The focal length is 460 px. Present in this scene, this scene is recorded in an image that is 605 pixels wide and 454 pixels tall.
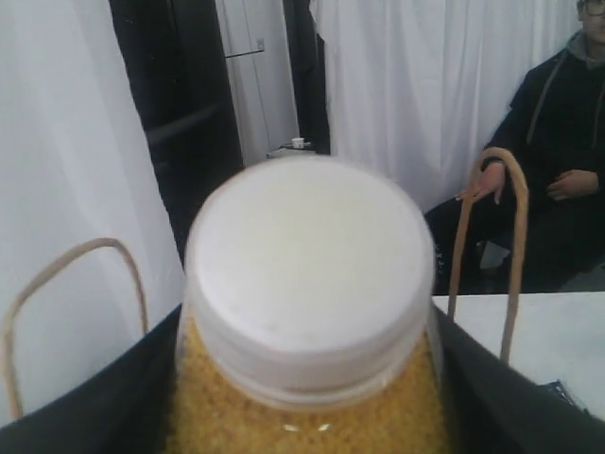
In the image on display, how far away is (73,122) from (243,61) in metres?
1.665

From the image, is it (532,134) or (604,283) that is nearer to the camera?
(604,283)

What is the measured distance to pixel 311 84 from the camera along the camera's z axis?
272.1 cm

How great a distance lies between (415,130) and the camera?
194.5 cm

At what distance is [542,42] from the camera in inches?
69.18

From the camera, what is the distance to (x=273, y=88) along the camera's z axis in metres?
2.441

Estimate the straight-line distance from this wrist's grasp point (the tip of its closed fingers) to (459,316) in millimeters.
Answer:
604

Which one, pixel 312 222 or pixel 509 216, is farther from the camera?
pixel 509 216

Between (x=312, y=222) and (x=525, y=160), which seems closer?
(x=312, y=222)

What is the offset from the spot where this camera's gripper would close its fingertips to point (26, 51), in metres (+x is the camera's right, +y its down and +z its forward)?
(-0.318, -0.210, 0.422)

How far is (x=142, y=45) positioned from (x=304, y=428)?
191.7 centimetres

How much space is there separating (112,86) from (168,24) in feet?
4.297

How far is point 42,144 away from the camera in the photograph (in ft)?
1.847

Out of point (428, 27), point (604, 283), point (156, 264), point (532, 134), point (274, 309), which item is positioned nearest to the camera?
point (274, 309)

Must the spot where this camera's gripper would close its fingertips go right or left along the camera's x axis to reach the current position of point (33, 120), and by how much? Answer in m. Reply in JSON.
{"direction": "left", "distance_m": 0.316}

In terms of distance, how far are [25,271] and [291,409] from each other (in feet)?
1.859

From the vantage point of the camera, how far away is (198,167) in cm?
206.3

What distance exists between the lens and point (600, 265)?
4.020 feet

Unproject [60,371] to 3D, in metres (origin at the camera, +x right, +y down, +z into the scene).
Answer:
(-0.299, 0.205, 0.584)

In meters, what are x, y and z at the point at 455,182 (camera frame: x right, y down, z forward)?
(0.653, -0.101, 1.979)

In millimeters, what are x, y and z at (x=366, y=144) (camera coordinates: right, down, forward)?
(277, -262, 1976)

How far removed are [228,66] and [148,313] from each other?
152.9 centimetres

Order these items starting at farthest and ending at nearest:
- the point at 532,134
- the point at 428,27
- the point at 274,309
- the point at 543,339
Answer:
the point at 428,27
the point at 532,134
the point at 543,339
the point at 274,309

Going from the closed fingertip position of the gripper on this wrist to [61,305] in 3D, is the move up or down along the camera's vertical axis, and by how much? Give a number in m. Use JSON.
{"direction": "down", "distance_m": 0.092}

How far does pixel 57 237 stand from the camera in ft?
1.909

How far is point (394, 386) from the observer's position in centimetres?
7.6

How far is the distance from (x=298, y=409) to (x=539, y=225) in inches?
54.80
